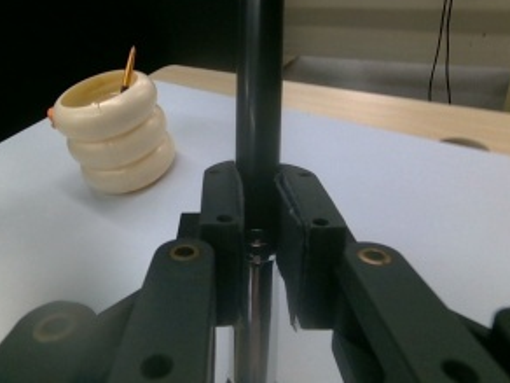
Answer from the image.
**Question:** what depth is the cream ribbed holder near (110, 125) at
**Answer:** About 33.4 centimetres.

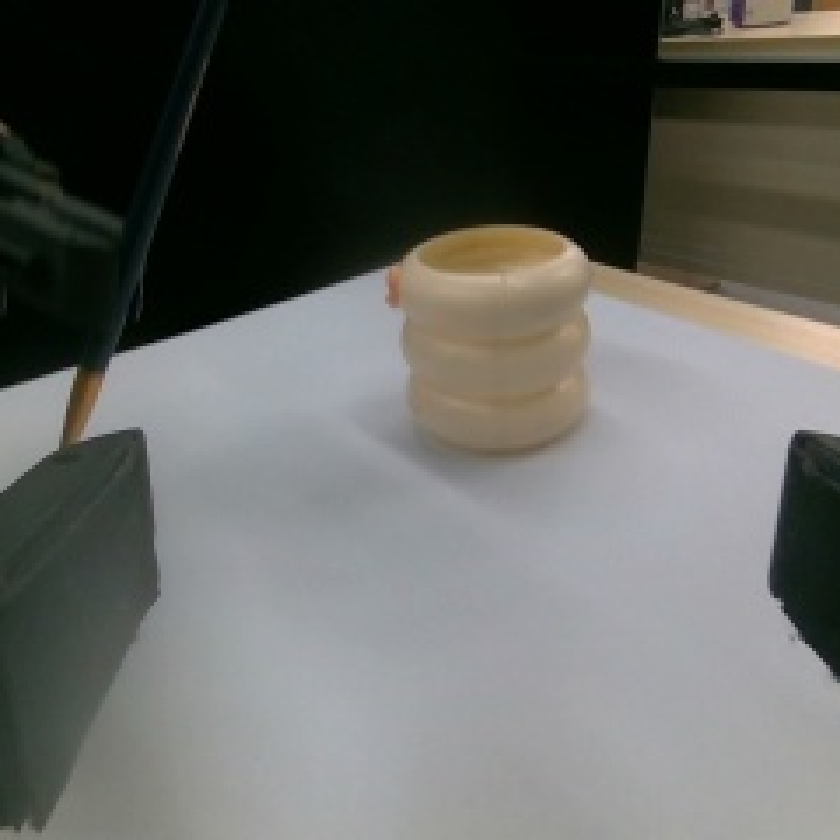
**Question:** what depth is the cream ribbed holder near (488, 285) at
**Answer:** About 35.9 centimetres.

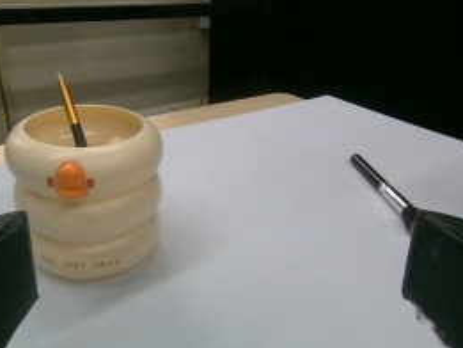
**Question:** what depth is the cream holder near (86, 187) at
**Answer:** About 22.1 centimetres.

